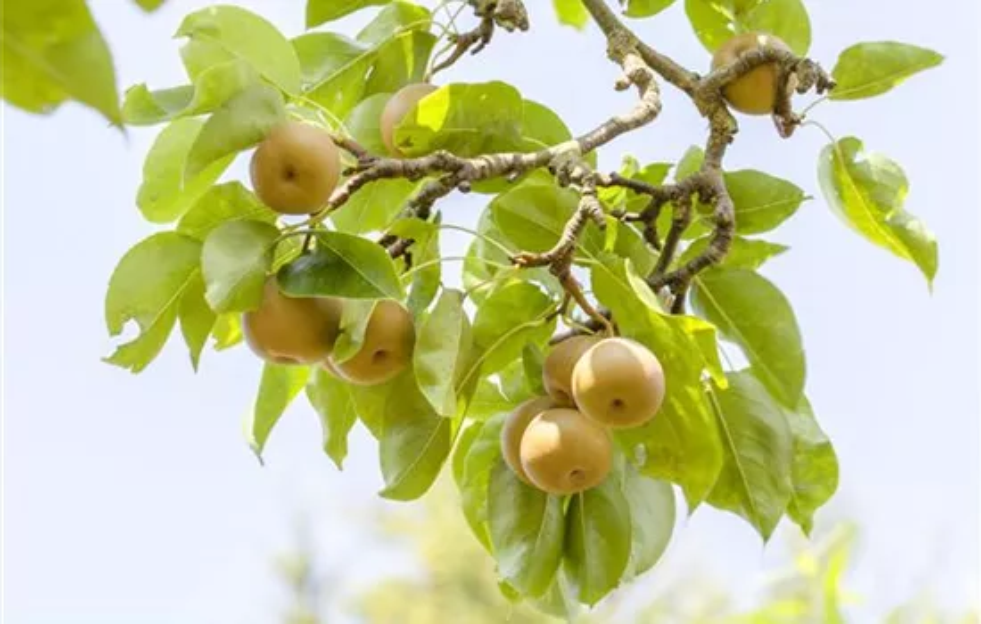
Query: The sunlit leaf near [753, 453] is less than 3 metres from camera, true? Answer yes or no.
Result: Yes
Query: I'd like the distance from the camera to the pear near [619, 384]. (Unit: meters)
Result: Depth: 1.54 metres.
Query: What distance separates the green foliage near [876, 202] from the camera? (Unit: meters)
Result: Approximately 1.76 metres.
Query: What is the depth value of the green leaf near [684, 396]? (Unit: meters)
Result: Maybe 1.60 metres.
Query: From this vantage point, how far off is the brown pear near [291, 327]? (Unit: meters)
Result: Its depth is about 1.54 metres.
